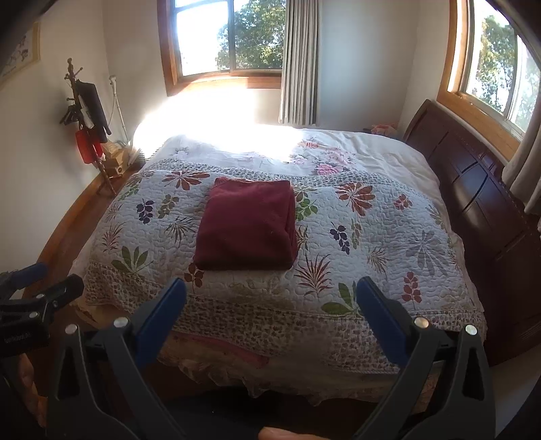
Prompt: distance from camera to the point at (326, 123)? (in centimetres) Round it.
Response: The camera is 198 cm from the point at (326, 123).

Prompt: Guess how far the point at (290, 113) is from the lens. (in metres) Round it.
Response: Looks like 1.84 m.

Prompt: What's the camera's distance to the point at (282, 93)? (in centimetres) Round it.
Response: The point at (282, 93) sits about 170 cm away.

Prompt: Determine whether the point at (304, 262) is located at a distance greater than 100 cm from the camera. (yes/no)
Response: No.

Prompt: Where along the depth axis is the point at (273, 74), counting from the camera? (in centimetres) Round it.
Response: 171 cm from the camera.

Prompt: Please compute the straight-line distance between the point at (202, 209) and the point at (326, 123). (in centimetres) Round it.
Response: Just about 187 cm.

